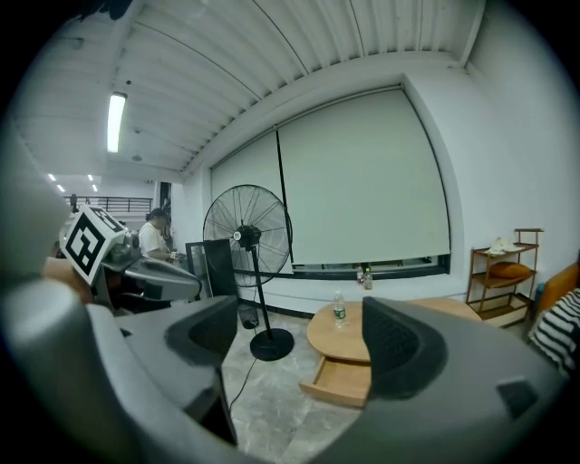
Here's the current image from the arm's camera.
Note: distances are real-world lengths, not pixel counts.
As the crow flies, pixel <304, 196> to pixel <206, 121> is 2.12 metres.
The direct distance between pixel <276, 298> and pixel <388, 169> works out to 1.95 metres.
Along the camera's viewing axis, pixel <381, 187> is 1.20 metres out.
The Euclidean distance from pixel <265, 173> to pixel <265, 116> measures 0.84 metres.
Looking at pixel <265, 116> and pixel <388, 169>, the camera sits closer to pixel <388, 169>.
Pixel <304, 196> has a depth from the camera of 1.60 metres.
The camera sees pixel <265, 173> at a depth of 1.87 metres.
